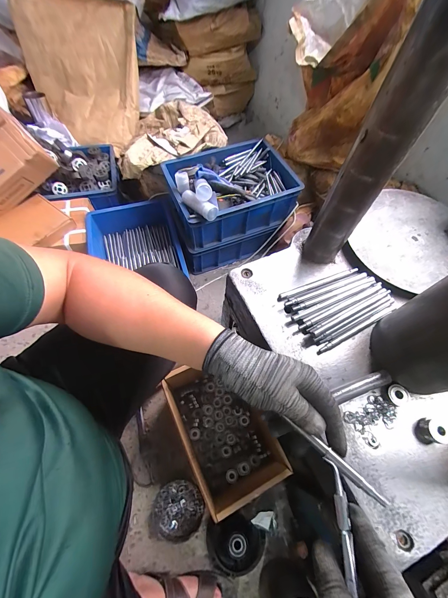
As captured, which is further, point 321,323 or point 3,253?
point 321,323

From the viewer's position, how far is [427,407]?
385 millimetres

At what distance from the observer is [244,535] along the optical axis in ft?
2.008

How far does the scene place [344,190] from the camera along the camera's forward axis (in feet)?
1.219

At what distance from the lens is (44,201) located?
924 mm

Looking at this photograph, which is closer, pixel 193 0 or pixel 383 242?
pixel 383 242

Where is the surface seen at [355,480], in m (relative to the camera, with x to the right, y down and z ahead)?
(0.127, 0.176, 0.248)

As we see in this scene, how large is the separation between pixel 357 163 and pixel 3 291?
0.434 metres

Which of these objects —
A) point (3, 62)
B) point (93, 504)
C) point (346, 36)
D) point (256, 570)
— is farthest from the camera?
point (3, 62)

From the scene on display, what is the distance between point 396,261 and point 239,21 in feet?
4.299

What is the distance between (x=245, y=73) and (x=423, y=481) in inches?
66.91

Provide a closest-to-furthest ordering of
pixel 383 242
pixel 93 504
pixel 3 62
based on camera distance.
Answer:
pixel 93 504, pixel 383 242, pixel 3 62

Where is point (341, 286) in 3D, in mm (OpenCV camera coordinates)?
(208, -23, 453)

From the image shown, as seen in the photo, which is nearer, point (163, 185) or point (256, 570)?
point (256, 570)

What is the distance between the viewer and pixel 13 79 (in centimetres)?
106.5

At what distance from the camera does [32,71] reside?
1182mm

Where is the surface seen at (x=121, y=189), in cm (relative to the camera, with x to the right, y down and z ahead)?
(-43.7, -46.5, 109.2)

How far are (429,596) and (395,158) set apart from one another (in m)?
0.596

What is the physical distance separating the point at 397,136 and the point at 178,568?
950 mm

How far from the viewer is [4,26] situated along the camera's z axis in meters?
1.057

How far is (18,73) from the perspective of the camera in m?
1.068

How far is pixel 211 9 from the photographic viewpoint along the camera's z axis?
1047 millimetres

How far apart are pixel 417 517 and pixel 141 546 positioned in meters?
0.648
